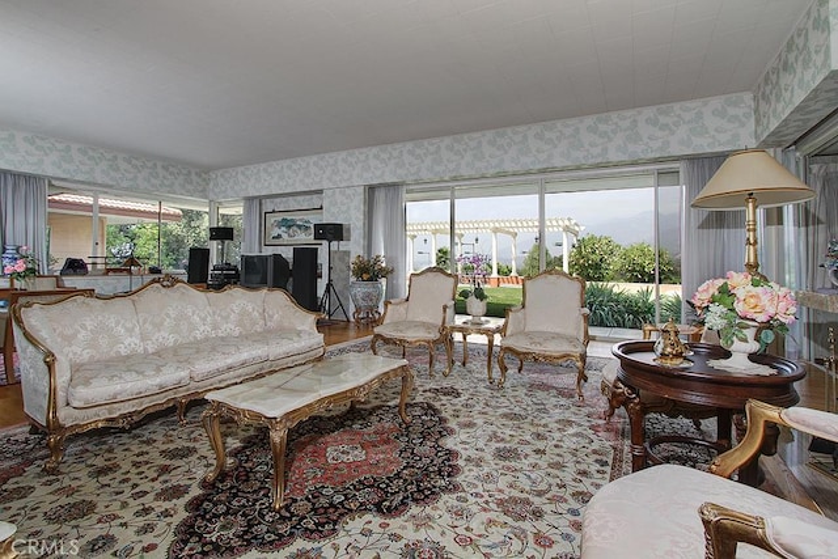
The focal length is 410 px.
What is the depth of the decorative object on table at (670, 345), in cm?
189.5
